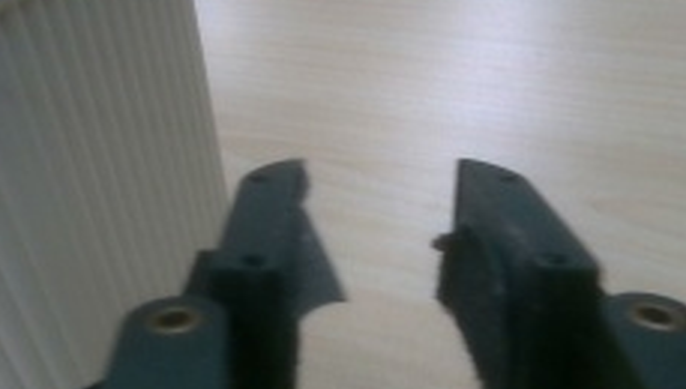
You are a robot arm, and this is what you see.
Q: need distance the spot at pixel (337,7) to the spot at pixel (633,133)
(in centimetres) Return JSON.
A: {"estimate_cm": 19.1}
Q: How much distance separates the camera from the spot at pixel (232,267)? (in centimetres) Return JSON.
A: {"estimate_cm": 7.5}
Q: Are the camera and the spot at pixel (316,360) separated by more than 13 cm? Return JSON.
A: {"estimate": true}
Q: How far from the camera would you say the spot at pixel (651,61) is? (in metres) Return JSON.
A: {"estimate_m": 0.311}
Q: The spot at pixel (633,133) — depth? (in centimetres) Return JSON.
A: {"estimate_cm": 26.2}
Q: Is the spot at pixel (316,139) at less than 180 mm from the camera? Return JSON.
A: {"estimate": false}
